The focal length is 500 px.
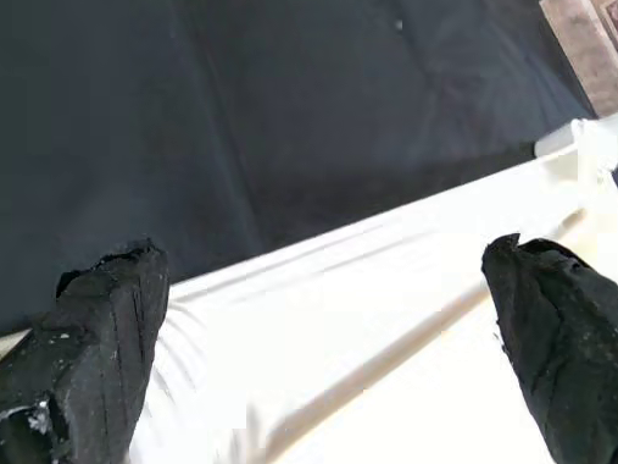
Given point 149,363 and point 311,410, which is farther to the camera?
point 311,410

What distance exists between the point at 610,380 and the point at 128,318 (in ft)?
0.233

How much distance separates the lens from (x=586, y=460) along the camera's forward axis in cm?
7.1

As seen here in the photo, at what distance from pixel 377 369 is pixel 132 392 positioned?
0.284 feet

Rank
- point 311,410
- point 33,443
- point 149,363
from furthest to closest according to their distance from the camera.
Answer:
point 311,410 → point 149,363 → point 33,443

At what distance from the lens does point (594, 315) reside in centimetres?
7.3

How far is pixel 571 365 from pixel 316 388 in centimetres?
7.7

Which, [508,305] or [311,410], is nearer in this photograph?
[508,305]

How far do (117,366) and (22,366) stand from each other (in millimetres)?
16

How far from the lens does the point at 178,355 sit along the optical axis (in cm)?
11.3

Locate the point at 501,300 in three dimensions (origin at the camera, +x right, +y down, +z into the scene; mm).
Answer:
(38, 13, 98)

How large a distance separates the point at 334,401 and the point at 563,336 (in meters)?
0.077

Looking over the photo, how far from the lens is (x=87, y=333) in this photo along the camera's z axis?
68mm

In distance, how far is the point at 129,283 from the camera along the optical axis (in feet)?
0.268

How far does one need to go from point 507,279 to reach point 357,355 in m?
0.067

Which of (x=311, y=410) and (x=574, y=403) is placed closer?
(x=574, y=403)

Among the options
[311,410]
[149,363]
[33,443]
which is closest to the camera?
[33,443]

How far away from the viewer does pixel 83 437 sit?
0.215 feet

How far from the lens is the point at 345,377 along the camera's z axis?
0.476 ft

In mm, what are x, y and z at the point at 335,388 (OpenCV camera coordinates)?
(7, 44, 142)

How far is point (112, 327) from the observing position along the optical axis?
0.241ft

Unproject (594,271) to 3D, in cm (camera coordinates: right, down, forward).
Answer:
(4.8, 0.7, 8.4)

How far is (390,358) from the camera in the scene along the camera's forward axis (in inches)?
6.16
